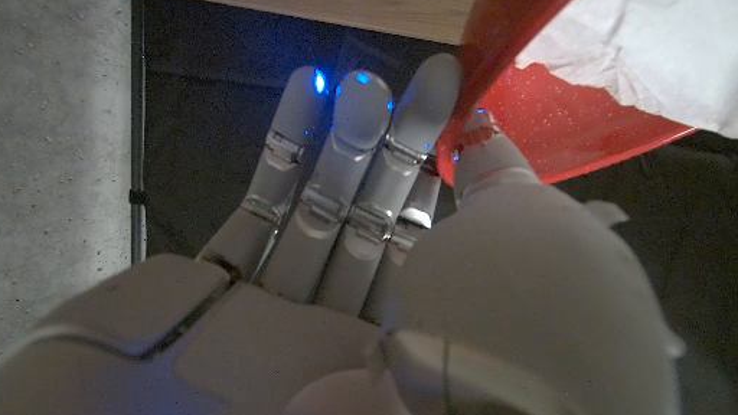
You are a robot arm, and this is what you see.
Along the viewing direction, how far away is the bowl located at (565, 127)? Answer in millimeters. A rough figure will do. Answer: 166mm.
Which has the lower depth value, the point at (395, 195) or the point at (568, 162)? Answer: The point at (395, 195).
What depth would a depth sensor at the camera report for the point at (18, 311)? Answer in millimeters. A rough figure will do. Answer: 489mm.
Using depth, how far is the bowl located at (565, 127) from the point at (666, 283)? Answer in millimeters. A rough figure will do. Answer: 440mm.
Is the point at (137, 183) in excess of 300mm from the lens? Answer: Yes.
